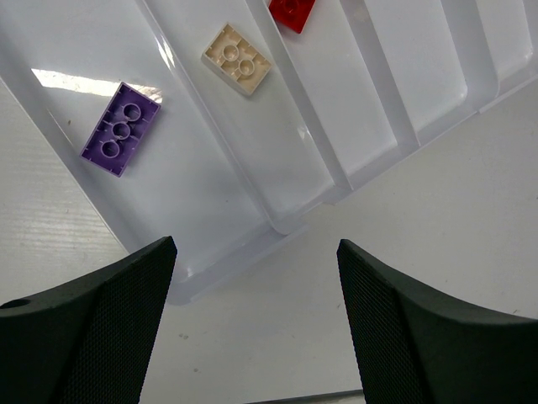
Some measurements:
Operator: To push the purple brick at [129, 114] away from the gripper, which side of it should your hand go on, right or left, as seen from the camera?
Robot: Right.
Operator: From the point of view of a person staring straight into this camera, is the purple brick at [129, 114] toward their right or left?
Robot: Right.
